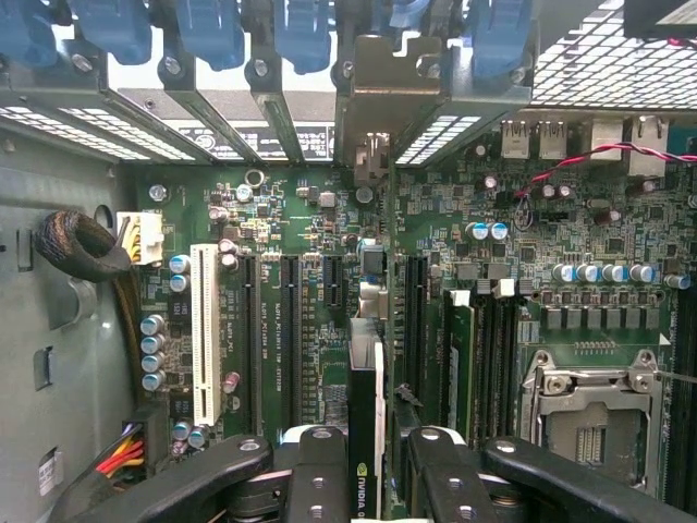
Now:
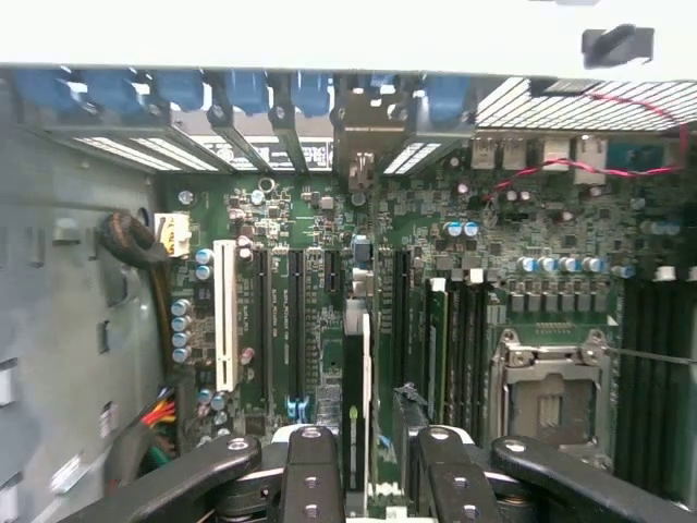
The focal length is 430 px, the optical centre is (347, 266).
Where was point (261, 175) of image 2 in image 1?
[249, 167]
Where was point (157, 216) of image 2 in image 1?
[120, 215]
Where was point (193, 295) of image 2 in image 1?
[166, 310]
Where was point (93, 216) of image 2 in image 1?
[26, 215]
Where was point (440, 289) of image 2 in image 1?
[464, 303]
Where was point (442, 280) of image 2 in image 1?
[466, 293]
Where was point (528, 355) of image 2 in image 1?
[566, 381]
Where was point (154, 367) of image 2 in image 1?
[117, 399]
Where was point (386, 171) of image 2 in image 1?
[399, 160]
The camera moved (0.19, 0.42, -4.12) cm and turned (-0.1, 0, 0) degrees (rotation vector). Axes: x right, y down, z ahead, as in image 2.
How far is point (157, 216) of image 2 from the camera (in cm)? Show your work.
Match in image 1: (120, 215)
Lens distortion: small
Corrected for the turn = (120, 215) rotated by (0.1, 0, 0) degrees = (120, 214)
Parallax in x = 120 - 157 = -37 px
Pixels from centre = 120 - 347 = -227 px
Depth = (focal length * move right - pixels from centre * move ahead) / parallax = (430 * 0.19 - (-227) * (-4.12)) / (-37) = (81.7 - 935.24) / (-37) = -853.54 / (-37) = 23.1 cm
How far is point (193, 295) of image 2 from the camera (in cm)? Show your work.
Match in image 1: (166, 310)
Lens distortion: small
Corrected for the turn = (166, 310) rotated by (0.1, 0, 0) degrees = (166, 309)
Parallax in x = 166 - 193 = -27 px
Pixels from centre = 166 - 347 = -181 px
Depth = (focal length * move right - pixels from centre * move ahead) / parallax = (430 * 0.19 - (-181) * (-4.12)) / (-27) = (81.7 - 745.72) / (-27) = -664.02 / (-27) = 24.6 cm
